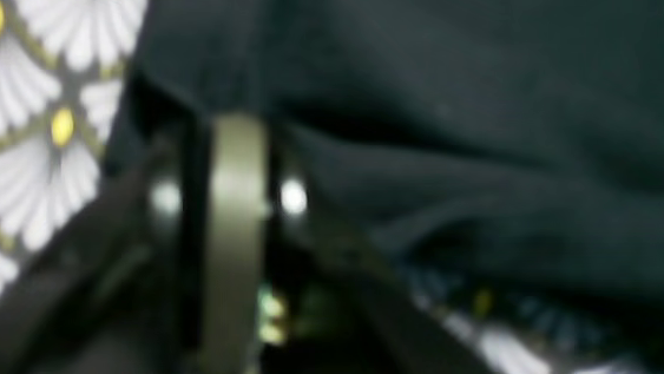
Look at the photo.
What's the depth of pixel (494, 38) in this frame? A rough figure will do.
about 15 centimetres
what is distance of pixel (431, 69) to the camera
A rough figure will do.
about 14 centimetres
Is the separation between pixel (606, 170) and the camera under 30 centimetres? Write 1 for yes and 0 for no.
1
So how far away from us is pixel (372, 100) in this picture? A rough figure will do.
about 14 centimetres
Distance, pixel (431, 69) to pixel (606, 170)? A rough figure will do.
about 5 centimetres
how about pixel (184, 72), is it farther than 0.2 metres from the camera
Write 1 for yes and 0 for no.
0
